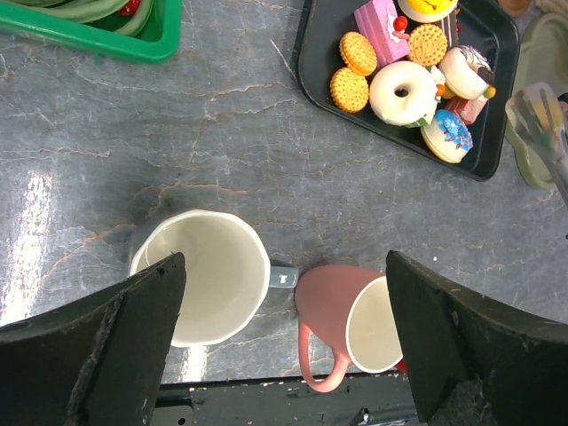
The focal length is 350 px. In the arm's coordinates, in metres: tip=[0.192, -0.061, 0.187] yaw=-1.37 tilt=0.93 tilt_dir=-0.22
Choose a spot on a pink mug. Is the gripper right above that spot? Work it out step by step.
Pink mug: at (342, 299)
Spot straight below the gripper: (207, 234)
Error right in the picture: about 0.106 m
Error up in the picture: about -0.057 m
Picture right, in the arm's axes = (cos(yaw), sin(yaw)) = (cos(-1.37), sin(-1.37)) = (0.199, -0.980)
Picture up, in the arm's axes = (-sin(yaw), cos(yaw)) = (0.980, 0.199)
Move = error right * picture right + error up * picture up = 0.106 * (0.199, -0.980) + (-0.057) * (0.980, 0.199) = (-0.035, -0.115) m
Target = tip + move = (0.192, -0.061) + (-0.035, -0.115) = (0.157, -0.176) m
Distance to move = sqrt((-0.035)^2 + (-0.115)^2) = 0.120 m
Lined up (within 0.02 m)? 0.120 >= 0.02, so no
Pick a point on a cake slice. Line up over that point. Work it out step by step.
Cake slice: at (375, 17)
Spot straight below the gripper: (207, 234)
Error right in the picture: about 0.188 m
Error up in the picture: about 0.216 m
Picture right, in the arm's axes = (cos(yaw), sin(yaw)) = (cos(-1.37), sin(-1.37)) = (0.199, -0.980)
Picture up, in the arm's axes = (-sin(yaw), cos(yaw)) = (0.980, 0.199)
Move = error right * picture right + error up * picture up = 0.188 * (0.199, -0.980) + 0.216 * (0.980, 0.199) = (0.249, -0.141) m
Target = tip + move = (0.192, -0.061) + (0.249, -0.141) = (0.441, -0.202) m
Distance to move = sqrt(0.249^2 + (-0.141)^2) = 0.286 m
Lined up to begin with (within 0.02 m)? 0.286 >= 0.02, so no
